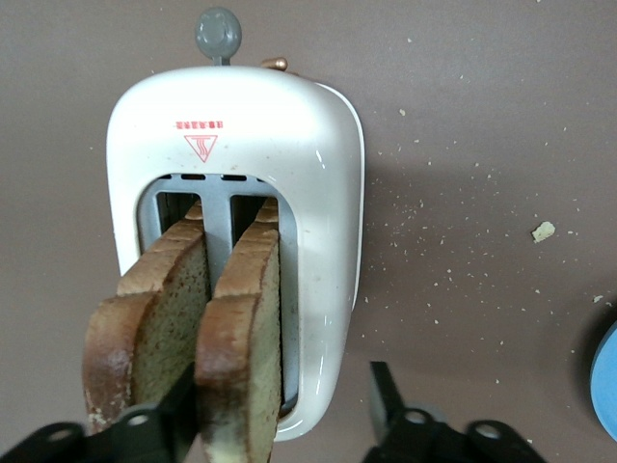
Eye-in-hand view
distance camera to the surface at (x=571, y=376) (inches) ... 13.9
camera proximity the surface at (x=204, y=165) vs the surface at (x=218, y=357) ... surface at (x=218, y=357)
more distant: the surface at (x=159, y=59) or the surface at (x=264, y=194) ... surface at (x=159, y=59)
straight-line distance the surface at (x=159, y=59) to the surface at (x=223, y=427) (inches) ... 12.5
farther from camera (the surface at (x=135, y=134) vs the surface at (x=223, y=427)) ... surface at (x=135, y=134)
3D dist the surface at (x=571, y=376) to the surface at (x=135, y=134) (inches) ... 16.5
